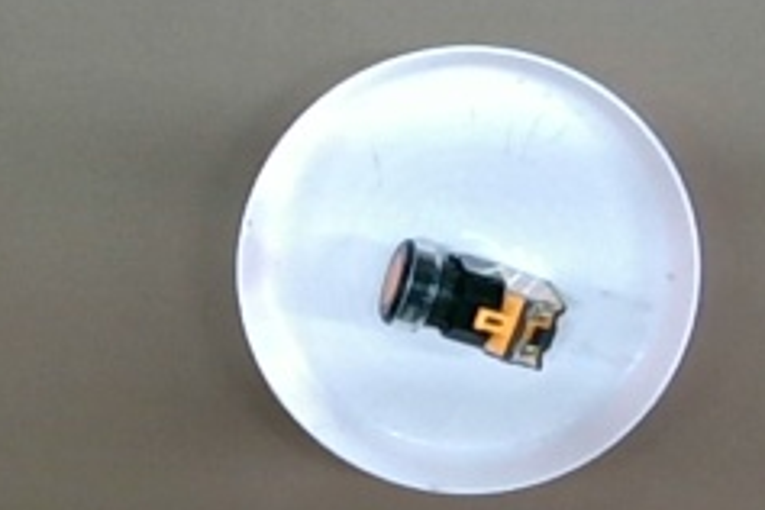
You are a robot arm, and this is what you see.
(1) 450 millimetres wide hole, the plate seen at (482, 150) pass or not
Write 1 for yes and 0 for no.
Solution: 1
